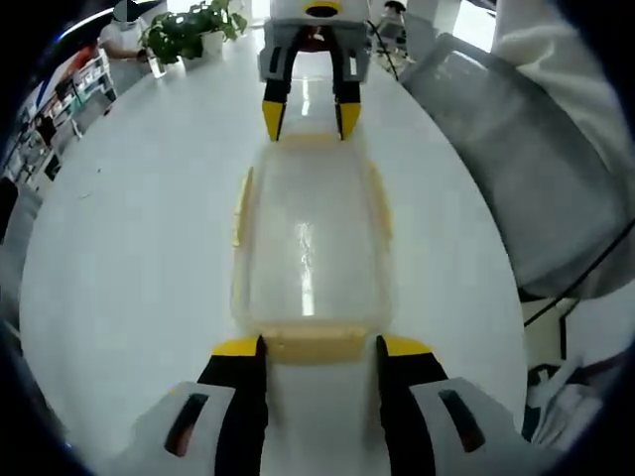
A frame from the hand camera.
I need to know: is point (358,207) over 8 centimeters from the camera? Yep.
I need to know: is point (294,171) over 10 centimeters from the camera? Yep.
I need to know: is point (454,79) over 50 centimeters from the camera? Nope.
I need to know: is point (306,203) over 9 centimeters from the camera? Yep.
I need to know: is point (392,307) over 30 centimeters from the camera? Nope.
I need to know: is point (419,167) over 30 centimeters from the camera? Nope.
